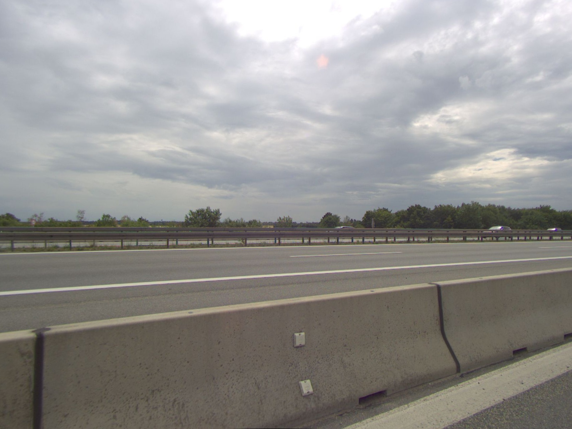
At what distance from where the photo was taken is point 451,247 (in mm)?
17701

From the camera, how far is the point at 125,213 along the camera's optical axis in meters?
51.3

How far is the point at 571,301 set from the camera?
5257 millimetres

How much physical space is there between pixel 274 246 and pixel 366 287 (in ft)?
29.7

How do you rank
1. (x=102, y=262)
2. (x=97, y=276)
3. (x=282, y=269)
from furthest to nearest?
(x=102, y=262) > (x=282, y=269) > (x=97, y=276)

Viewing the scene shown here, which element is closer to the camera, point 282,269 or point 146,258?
point 282,269

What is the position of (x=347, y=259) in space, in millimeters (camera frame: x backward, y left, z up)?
(-12443, -2149, -1507)

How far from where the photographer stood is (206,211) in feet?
171

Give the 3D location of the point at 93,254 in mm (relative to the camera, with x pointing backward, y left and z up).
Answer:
(-12020, 6684, -1333)

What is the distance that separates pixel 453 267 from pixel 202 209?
146 feet

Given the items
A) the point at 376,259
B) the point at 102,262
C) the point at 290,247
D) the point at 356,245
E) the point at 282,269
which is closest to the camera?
the point at 282,269

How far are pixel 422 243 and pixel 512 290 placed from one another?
16.1m

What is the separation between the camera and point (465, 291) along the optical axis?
400cm

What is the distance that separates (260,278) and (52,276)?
4.78 metres

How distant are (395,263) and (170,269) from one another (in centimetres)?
701

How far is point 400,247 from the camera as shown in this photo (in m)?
17.7

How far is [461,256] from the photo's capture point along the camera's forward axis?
1389 cm

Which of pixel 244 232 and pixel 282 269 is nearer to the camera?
pixel 282 269

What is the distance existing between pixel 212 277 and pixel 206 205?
1781 inches

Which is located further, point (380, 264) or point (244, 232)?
point (244, 232)

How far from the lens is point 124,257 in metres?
11.4

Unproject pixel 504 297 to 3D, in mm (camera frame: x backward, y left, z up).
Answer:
(-4407, -2695, -988)

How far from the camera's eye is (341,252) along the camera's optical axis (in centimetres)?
1450
